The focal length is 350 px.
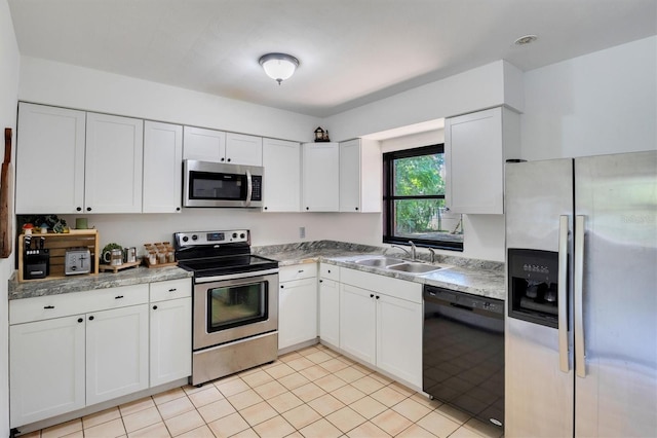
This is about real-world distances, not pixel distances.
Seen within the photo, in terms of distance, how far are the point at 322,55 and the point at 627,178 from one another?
6.11 ft

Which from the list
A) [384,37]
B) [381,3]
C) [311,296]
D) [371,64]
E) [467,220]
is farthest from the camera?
[311,296]

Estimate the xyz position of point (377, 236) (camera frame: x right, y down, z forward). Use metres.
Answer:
(0.54, 0.20, 3.83)

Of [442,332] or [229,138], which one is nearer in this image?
[442,332]

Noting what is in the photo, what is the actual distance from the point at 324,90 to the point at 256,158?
3.22ft

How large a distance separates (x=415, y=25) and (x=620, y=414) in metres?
2.25

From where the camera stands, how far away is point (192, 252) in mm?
3277

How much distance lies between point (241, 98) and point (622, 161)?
291 cm

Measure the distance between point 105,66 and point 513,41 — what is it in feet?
9.39

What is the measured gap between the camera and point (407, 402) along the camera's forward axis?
253 cm

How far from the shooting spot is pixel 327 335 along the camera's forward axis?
135 inches

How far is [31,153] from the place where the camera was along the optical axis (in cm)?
243

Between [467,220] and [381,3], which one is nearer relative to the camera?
[381,3]

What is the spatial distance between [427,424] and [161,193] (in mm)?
2701

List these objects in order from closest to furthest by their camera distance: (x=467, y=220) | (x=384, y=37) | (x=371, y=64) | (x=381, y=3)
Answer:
(x=381, y=3), (x=384, y=37), (x=371, y=64), (x=467, y=220)

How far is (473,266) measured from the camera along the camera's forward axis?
290 cm

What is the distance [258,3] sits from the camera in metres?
1.79

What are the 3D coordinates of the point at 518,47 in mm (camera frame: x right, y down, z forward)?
(1248, -1120, 2268)

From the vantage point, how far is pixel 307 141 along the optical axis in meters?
3.89

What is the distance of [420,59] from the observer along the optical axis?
243 cm

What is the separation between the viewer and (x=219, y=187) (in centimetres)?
324

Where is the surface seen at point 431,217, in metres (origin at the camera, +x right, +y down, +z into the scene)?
(1.01, -0.02, 3.39)

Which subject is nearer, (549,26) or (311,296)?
(549,26)
